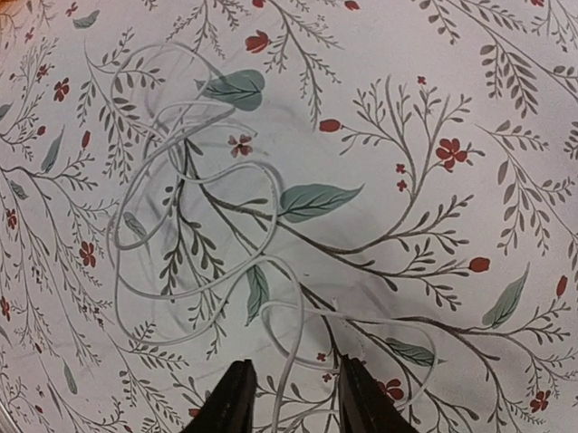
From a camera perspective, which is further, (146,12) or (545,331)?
(146,12)

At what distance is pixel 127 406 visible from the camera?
0.460 feet

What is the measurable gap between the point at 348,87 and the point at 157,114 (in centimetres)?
8.8

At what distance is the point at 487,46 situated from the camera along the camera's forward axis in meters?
0.11

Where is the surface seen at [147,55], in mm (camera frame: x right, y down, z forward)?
(-74, -83, 134)

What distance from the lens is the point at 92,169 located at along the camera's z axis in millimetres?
140

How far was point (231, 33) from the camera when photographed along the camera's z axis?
0.13 metres

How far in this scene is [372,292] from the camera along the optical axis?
11.8 cm

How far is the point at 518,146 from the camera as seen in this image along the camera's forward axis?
0.347 feet

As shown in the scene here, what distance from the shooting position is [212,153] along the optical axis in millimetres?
128

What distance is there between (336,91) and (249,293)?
3.59 inches

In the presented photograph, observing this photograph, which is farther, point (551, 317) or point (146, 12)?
point (146, 12)

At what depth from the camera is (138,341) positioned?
0.448 feet

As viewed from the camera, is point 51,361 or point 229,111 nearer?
point 229,111

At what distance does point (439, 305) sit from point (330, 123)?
0.285 ft

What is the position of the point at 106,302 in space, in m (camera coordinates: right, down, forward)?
(-0.096, 0.045, 0.140)

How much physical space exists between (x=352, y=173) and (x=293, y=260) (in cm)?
4.2

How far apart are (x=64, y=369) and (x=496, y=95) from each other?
28.6 centimetres

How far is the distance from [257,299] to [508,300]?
0.360 ft

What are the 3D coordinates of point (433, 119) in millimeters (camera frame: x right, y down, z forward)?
(59, -40, 112)

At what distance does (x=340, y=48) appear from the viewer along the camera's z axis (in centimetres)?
11.8
